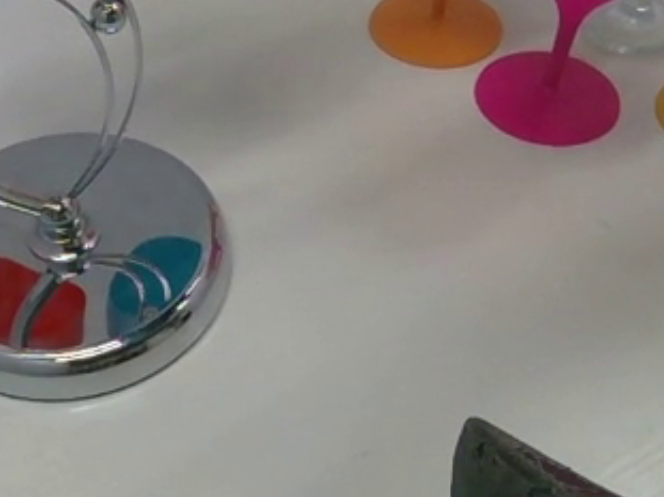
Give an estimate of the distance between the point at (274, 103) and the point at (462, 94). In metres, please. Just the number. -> 0.100
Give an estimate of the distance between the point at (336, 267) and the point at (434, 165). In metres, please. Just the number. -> 0.085
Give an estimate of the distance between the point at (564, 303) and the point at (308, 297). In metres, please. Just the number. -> 0.113
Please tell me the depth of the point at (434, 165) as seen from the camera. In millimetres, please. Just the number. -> 478
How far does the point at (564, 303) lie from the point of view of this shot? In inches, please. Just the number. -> 16.7
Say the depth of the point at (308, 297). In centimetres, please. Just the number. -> 41.7
